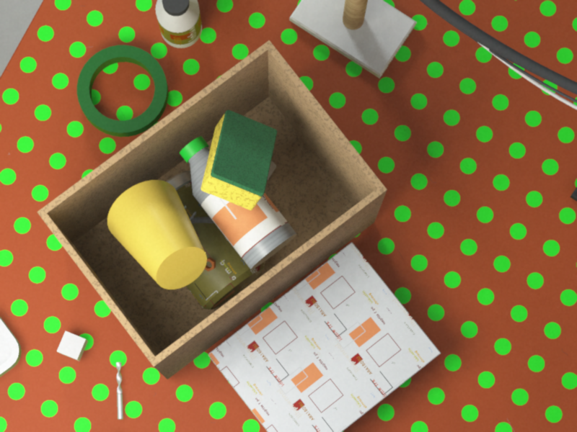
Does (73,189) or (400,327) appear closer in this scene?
(73,189)

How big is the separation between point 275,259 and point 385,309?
0.150 meters

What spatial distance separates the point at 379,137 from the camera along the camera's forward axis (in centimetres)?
194.5

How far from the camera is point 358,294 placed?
6.083 feet

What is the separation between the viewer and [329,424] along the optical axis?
1831 mm

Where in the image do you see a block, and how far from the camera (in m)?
(72, 345), 1.879 m

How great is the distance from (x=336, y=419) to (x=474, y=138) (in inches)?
14.71

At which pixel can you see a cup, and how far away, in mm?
(158, 233), 1707 mm

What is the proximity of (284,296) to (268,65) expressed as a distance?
0.849ft

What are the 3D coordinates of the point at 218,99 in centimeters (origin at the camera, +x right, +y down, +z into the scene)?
(-7.5, -12.5, 178.4)

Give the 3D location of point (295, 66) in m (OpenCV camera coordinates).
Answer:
(0.008, -0.176, 1.958)

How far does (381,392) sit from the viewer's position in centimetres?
183.7

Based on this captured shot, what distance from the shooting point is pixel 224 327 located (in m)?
1.817

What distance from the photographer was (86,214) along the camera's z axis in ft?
6.032

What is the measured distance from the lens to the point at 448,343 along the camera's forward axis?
6.259 feet

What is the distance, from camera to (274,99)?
1.922 meters

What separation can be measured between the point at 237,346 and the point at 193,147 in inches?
9.21

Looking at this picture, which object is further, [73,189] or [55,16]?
[55,16]

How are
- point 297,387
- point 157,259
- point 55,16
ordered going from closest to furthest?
1. point 157,259
2. point 297,387
3. point 55,16
